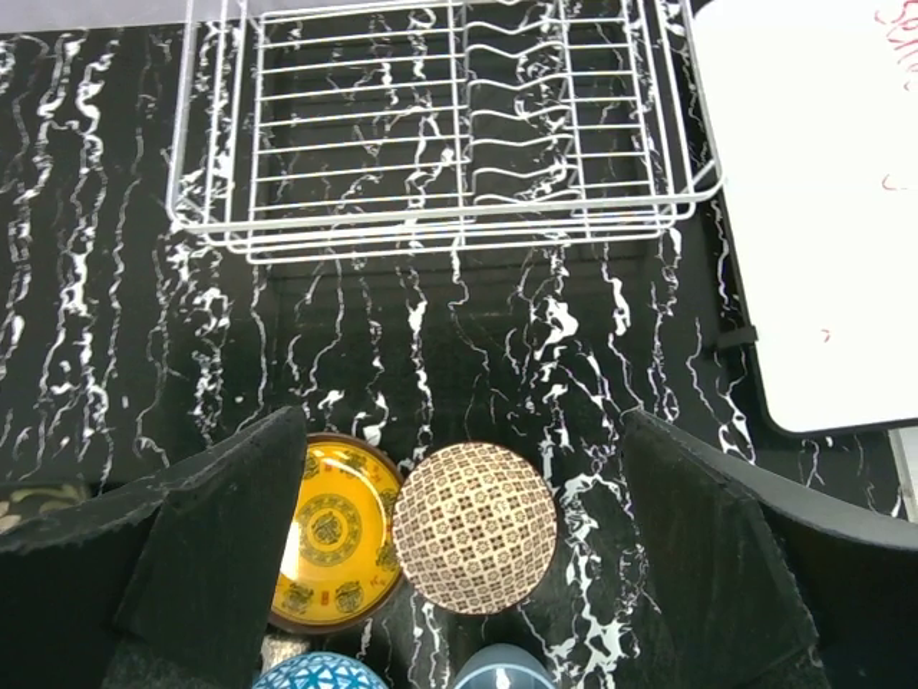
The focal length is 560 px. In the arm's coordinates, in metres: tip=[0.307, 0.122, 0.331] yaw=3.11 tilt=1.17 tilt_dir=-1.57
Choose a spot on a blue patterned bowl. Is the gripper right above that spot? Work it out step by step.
Blue patterned bowl: pixel (333, 668)
Where the gripper would land: (487, 486)
Gap right in the picture: about -0.104 m
Gap up in the picture: about -0.116 m
Picture right, in the arm's axes = (cos(yaw), sin(yaw)) = (cos(3.11), sin(3.11)) = (-1.000, 0.032)
Picture up, in the arm's axes = (-sin(yaw), cos(yaw)) = (-0.032, -1.000)
Move = gap right * picture right + gap up * picture up = -0.104 * (-1.000, 0.032) + (-0.116) * (-0.032, -1.000) = (0.108, 0.113) m
Goal = tip + move = (0.307, 0.122) + (0.108, 0.113) = (0.415, 0.235) m
Distance to move = sqrt(0.108^2 + 0.113^2) = 0.156 m
Lined up (within 0.02 m)? 0.156 >= 0.02, so no
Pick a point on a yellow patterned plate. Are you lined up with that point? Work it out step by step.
Yellow patterned plate: pixel (339, 567)
Where the gripper would land: (487, 486)
Gap right in the picture: about -0.120 m
Gap up in the picture: about -0.057 m
Picture right, in the arm's axes = (cos(yaw), sin(yaw)) = (cos(3.11), sin(3.11)) = (-1.000, 0.032)
Picture up, in the arm's axes = (-sin(yaw), cos(yaw)) = (-0.032, -1.000)
Move = gap right * picture right + gap up * picture up = -0.120 * (-1.000, 0.032) + (-0.057) * (-0.032, -1.000) = (0.122, 0.053) m
Goal = tip + move = (0.307, 0.122) + (0.122, 0.053) = (0.429, 0.175) m
Distance to move = sqrt(0.122^2 + 0.053^2) = 0.133 m
Lined up (within 0.02 m)? 0.133 >= 0.02, so no
